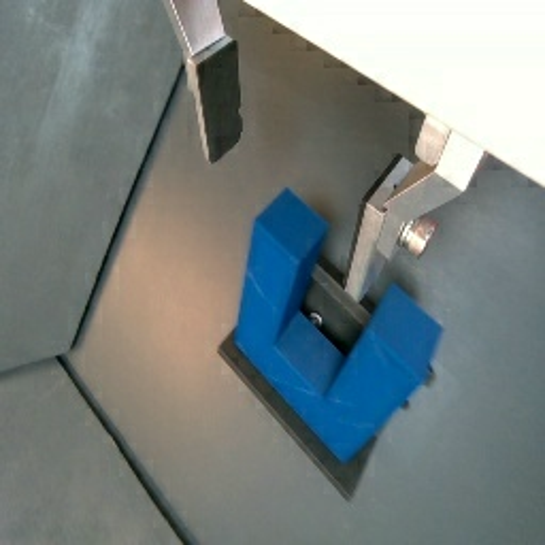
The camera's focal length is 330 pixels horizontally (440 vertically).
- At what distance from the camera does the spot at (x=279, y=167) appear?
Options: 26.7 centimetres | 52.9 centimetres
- 26.7 centimetres
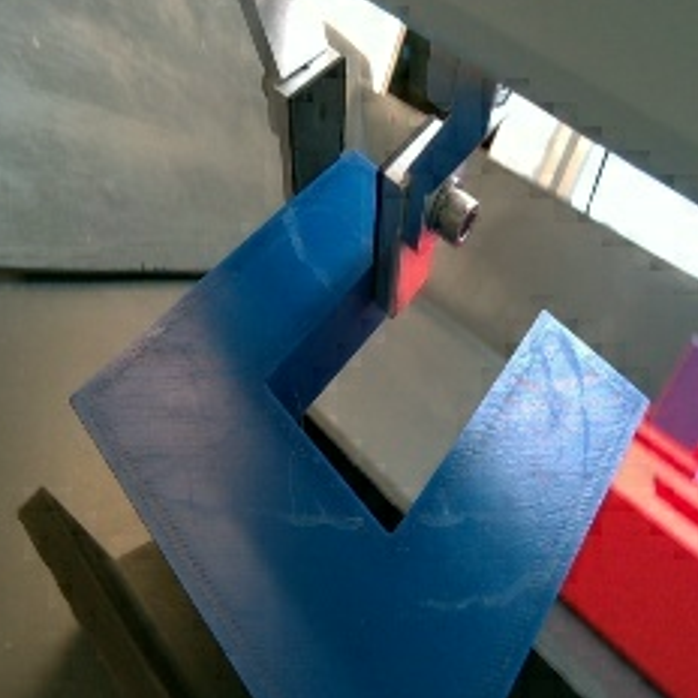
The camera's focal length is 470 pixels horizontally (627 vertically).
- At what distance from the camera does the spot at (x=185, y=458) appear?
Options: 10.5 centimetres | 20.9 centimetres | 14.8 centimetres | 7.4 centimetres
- 14.8 centimetres
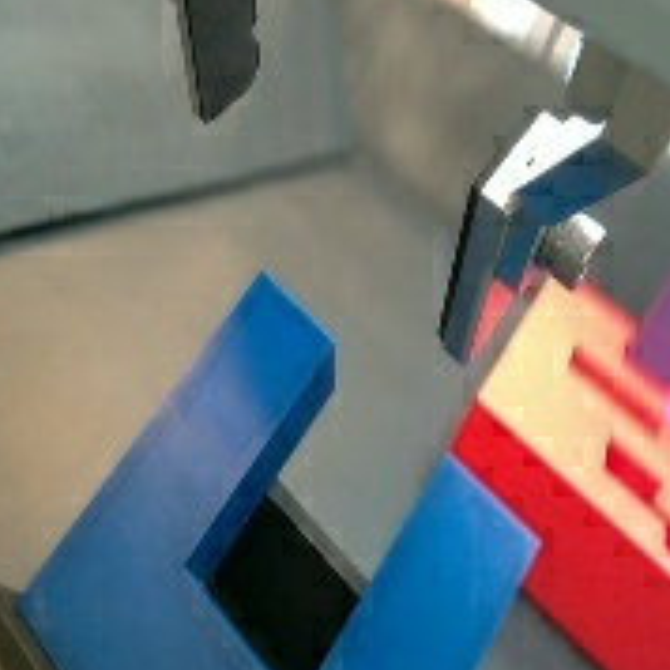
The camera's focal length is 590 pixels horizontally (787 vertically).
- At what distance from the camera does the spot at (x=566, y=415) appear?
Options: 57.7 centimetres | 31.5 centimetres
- 31.5 centimetres
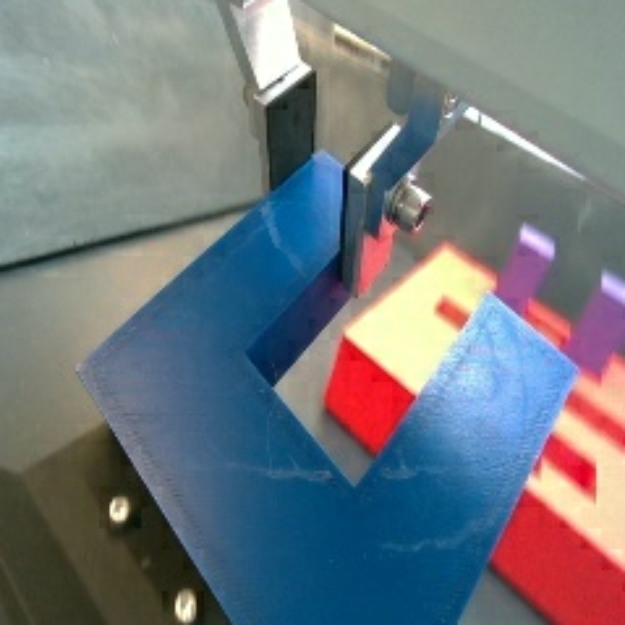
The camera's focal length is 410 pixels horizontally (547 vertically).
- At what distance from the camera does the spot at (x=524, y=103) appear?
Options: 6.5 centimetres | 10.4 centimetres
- 6.5 centimetres
